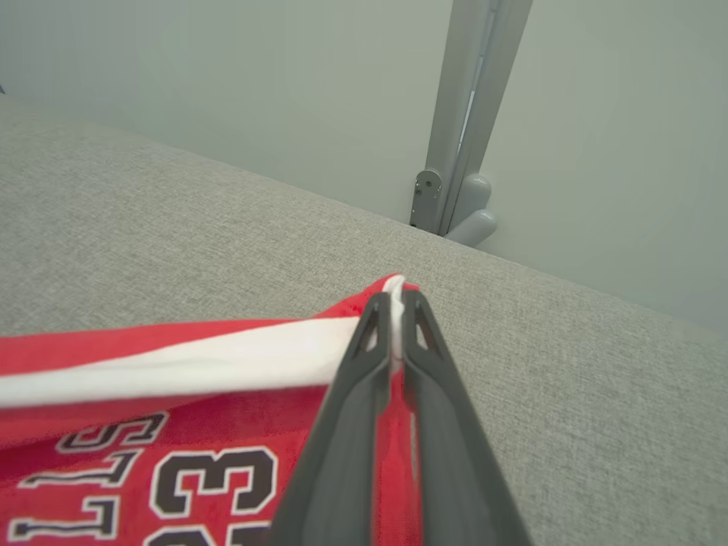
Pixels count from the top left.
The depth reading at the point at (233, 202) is 10 inches.
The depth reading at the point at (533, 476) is 5 inches.
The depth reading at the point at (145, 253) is 8 inches.
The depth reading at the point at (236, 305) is 7 inches.
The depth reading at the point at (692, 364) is 7 inches.
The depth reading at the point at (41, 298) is 7 inches.
